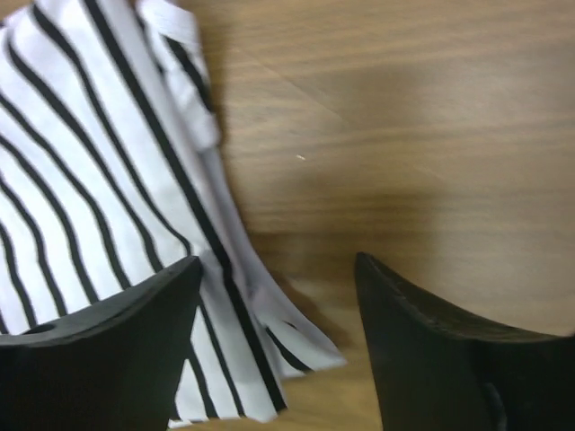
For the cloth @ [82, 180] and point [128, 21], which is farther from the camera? cloth @ [82, 180]
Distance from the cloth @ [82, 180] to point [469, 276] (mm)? 180
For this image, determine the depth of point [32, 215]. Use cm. 18.1
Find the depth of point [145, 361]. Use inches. 3.7
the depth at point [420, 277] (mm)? 148
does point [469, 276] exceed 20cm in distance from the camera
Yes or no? No
